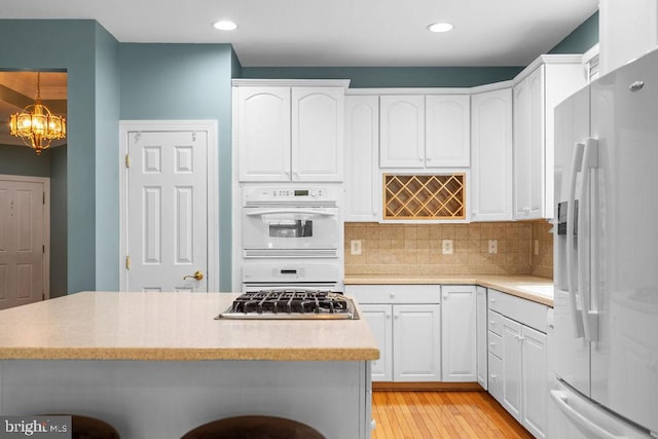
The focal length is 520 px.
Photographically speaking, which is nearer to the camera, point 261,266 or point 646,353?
point 646,353

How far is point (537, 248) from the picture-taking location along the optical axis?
14.2ft

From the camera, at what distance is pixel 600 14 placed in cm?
223

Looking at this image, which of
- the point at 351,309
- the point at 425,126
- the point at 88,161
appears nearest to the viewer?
the point at 351,309

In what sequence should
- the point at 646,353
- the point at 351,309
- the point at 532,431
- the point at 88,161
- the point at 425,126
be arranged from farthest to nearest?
the point at 425,126
the point at 88,161
the point at 532,431
the point at 351,309
the point at 646,353

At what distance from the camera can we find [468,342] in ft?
12.9

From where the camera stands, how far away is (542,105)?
3.48 m

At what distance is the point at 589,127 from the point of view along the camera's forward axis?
70.3 inches

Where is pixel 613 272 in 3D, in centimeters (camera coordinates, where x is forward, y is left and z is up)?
(161, -89, -17)

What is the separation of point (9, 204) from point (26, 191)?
0.28m

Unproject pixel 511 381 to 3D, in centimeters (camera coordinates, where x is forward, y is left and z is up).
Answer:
(328, -116, -103)

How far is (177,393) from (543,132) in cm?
290

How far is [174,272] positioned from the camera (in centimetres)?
387

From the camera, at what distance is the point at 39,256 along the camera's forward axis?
7457 mm

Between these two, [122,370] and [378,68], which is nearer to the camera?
[122,370]

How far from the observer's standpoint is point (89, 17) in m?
3.44

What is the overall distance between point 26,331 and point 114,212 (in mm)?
2253

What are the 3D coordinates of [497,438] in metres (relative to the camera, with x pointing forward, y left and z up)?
(3.06, -1.00, -1.30)

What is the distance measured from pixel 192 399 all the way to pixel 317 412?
399 mm

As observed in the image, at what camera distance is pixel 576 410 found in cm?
188

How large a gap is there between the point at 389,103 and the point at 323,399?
302 centimetres

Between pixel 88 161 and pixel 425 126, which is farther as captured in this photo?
pixel 425 126

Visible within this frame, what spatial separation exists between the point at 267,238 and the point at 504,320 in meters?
1.77
